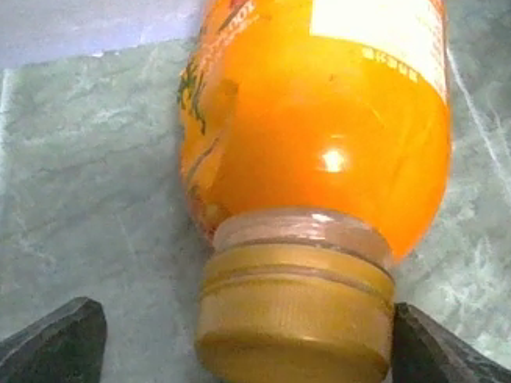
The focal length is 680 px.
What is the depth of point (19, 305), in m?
0.15
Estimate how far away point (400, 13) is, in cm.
15.0
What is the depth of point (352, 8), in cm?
14.5
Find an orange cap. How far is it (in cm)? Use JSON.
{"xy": [296, 325], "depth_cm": 12.5}
